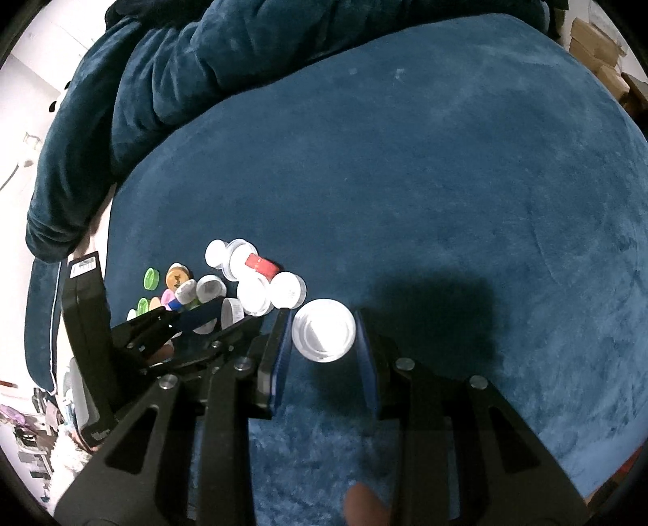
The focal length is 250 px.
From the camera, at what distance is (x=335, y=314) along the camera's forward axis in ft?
0.392

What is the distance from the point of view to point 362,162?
0.729ft

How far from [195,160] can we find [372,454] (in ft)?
1.410

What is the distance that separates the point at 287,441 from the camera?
0.559ft

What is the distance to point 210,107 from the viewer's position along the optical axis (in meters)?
0.378

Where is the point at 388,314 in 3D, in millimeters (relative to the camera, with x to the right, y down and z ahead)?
(50, 40, 176)

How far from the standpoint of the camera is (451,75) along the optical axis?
0.689ft

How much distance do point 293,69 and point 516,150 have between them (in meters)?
0.329

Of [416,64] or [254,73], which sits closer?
[416,64]

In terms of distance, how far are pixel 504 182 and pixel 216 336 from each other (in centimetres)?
27.1

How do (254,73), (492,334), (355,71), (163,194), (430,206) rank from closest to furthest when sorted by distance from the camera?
1. (492,334)
2. (430,206)
3. (355,71)
4. (254,73)
5. (163,194)

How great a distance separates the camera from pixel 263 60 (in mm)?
280

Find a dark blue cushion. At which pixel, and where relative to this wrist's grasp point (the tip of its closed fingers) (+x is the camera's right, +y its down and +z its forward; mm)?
(162, 81), offset (-284, -358, 167)

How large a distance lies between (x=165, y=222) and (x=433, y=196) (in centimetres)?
35.6

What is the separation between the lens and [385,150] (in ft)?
0.711

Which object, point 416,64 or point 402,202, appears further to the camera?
point 416,64

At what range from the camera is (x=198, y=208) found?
297 mm

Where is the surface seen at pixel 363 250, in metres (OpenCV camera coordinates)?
(0.035, -0.007, 0.197)
